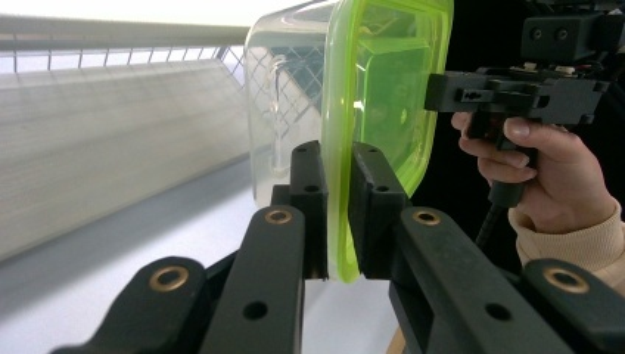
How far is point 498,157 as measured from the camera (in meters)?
0.251

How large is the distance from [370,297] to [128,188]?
31.5 centimetres

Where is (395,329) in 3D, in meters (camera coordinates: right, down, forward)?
(0.111, 0.201, 0.417)

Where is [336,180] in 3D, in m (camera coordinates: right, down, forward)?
(0.009, 0.001, 0.108)

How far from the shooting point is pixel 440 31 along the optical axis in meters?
0.194

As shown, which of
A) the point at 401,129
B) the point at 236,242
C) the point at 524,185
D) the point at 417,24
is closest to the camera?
the point at 417,24

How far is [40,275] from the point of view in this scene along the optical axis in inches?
9.07

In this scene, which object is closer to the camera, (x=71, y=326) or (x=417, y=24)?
(x=417, y=24)

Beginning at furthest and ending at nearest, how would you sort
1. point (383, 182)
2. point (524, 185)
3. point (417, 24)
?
point (524, 185)
point (417, 24)
point (383, 182)

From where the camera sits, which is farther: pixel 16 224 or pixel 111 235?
pixel 111 235

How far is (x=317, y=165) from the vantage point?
9.7 cm

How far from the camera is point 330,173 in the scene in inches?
4.26

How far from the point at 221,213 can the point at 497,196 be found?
0.887 feet

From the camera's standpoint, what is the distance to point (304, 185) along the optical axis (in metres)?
0.086

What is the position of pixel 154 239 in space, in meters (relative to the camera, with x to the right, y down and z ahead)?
(-0.145, 0.058, 0.293)

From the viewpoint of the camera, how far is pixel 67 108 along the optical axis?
11.43 inches

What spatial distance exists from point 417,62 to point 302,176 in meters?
0.147

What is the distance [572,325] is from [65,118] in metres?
0.361

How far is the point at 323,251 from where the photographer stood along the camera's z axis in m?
0.085

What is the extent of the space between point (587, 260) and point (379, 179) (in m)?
0.289

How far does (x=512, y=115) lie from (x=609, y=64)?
0.266ft

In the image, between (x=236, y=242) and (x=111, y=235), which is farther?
(x=236, y=242)

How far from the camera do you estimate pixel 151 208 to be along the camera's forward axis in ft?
0.999
